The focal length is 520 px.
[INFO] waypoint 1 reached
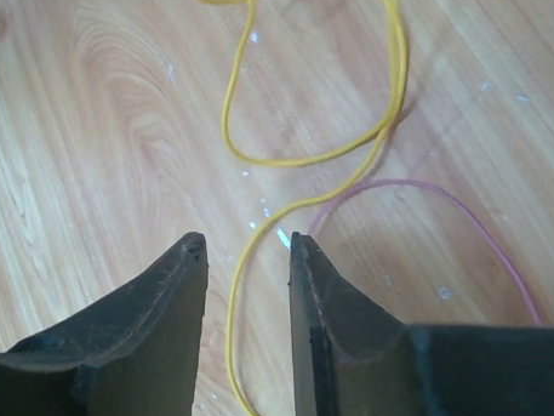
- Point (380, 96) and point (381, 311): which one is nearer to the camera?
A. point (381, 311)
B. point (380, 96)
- A.
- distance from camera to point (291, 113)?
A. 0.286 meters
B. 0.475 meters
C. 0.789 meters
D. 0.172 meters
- D.
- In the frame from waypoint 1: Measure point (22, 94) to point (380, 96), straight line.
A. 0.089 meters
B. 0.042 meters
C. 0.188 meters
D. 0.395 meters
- C.
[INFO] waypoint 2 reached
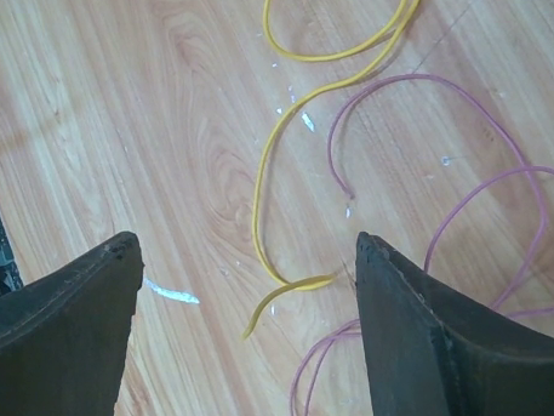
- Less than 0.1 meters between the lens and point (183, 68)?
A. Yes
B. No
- B.
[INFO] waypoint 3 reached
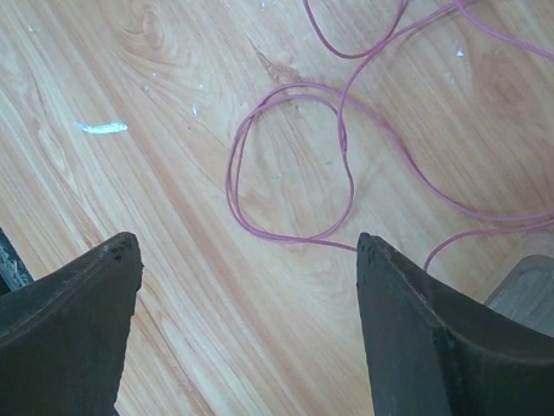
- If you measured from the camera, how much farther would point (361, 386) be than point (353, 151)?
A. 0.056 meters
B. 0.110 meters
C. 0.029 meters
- C.
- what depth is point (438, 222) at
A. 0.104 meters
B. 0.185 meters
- B.
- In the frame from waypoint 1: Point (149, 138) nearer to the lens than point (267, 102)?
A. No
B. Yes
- A.
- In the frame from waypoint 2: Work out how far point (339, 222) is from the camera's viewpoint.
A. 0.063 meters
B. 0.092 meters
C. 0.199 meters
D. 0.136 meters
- C.
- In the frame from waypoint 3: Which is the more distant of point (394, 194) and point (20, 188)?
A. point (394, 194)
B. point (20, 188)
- B.
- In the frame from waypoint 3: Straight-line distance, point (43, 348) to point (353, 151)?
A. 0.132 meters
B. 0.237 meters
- A.
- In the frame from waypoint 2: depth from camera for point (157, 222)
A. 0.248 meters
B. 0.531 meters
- A.
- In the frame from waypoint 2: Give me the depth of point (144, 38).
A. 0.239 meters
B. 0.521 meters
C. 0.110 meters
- A.
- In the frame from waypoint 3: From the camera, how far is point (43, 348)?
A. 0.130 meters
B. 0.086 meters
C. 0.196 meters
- B.
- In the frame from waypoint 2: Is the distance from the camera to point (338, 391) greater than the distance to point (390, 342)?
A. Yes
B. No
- A.
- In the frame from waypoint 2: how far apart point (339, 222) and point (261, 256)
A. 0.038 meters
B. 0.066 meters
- A.
